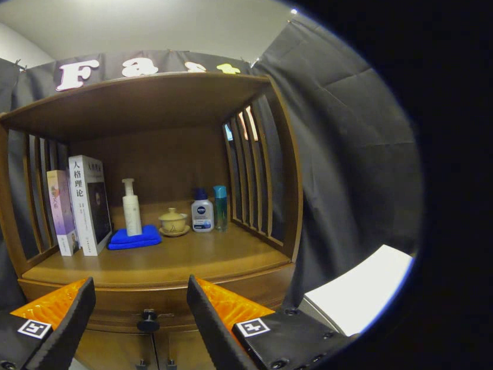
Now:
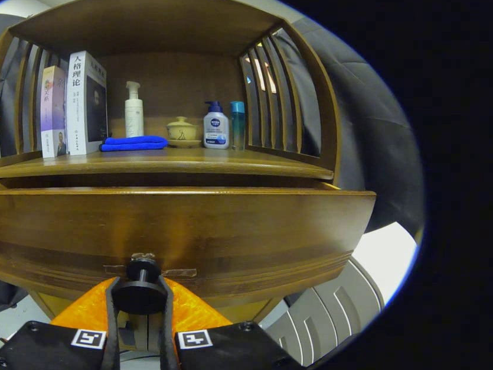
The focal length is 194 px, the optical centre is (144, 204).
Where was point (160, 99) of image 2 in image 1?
[152, 182]
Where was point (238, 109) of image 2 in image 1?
[221, 194]
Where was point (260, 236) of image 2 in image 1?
hidden
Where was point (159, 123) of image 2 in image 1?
[152, 208]
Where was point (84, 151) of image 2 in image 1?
[95, 253]
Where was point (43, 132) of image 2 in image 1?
[59, 235]
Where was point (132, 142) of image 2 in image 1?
[133, 241]
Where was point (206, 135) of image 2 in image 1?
[194, 221]
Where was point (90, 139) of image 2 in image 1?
[98, 240]
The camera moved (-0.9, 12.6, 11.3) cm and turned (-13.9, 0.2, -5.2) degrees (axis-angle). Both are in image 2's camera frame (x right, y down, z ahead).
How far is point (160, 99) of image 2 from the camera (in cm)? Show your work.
Match in image 1: (152, 182)
Lens distortion: too large to triangulate
Depth ≈ 47.3 cm
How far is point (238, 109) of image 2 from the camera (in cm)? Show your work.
Match in image 1: (221, 194)
Lens distortion: too large to triangulate
Depth ≈ 36.3 cm
